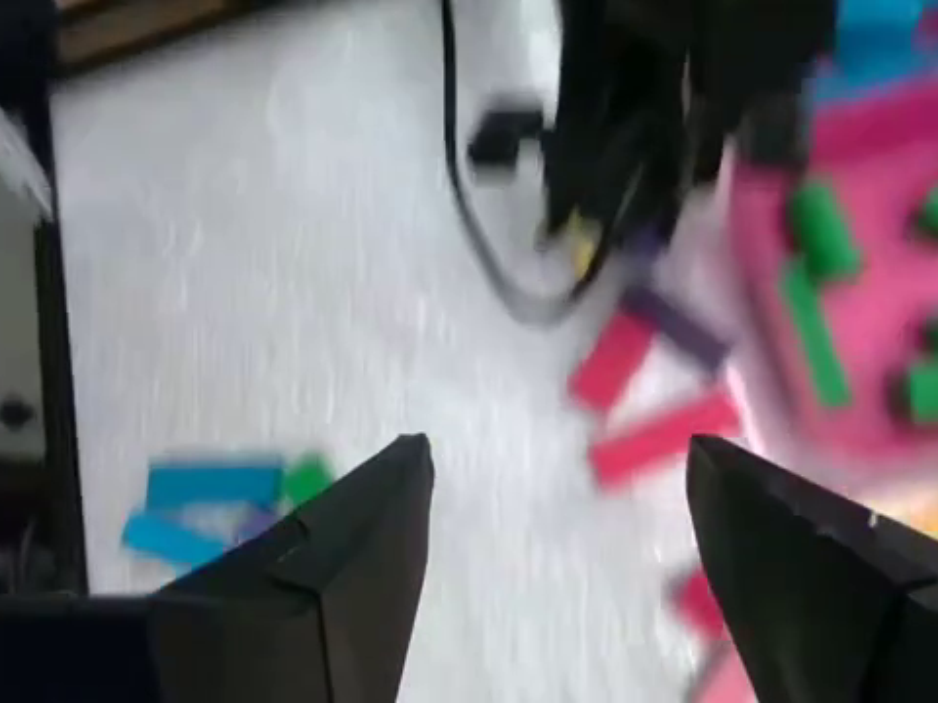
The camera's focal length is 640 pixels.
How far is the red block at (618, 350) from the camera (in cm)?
39.7
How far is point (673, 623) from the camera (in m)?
0.37
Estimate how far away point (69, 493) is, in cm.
44.3
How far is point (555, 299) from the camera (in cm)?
42.1
